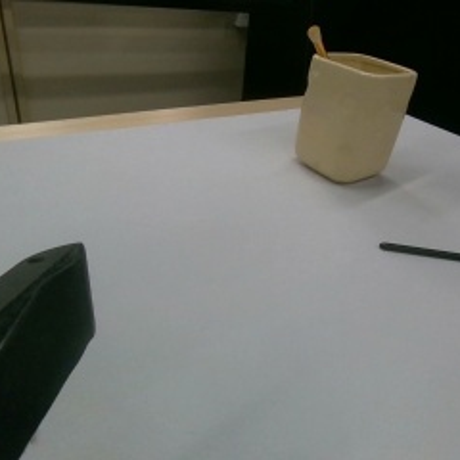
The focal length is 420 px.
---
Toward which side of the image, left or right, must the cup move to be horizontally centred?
left
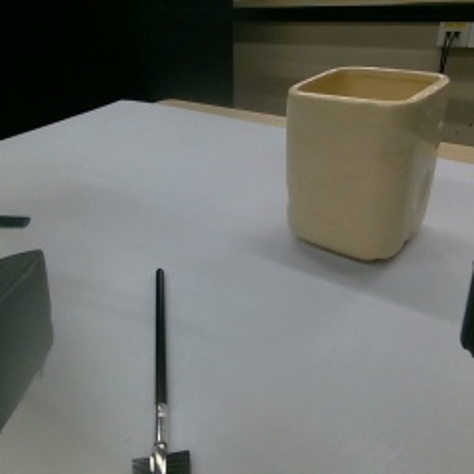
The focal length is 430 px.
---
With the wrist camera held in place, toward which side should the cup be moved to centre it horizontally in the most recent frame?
left
